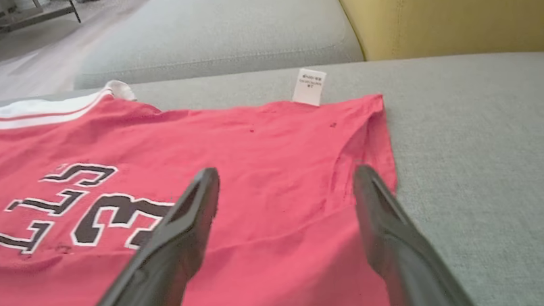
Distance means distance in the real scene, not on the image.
**Question:** how far the point at 427,113 from the point at 213,78
**Answer:** Close to 26.3cm.

**Question:** Between the point at 319,49 and the point at 517,103, what's the distance?
**Answer:** About 34.5cm.

**Question:** Is the point at 517,103 nearer the camera than the point at 154,36 is? Reply YES or NO.
**Answer:** YES.

**Question:** What's the as-the-crow-flies distance from the point at 355,303 to the point at 154,36?
**Answer:** Best guess: 64.0cm.

**Question:** How far into the scene is the point at 355,303, counting from the camera?
**Answer:** Approximately 16.0cm.

**Question:** Is the point at 294,153 at less than 20cm from the camera? Reply YES or NO.
**Answer:** NO.

**Question:** Give the depth of the point at 213,78 relative to the camera.
**Answer:** It's 43.4cm away.

**Question:** Tell me which of the point at 427,113 and the point at 319,49 sits nearer to the lens.
**Answer:** I'd say the point at 427,113.

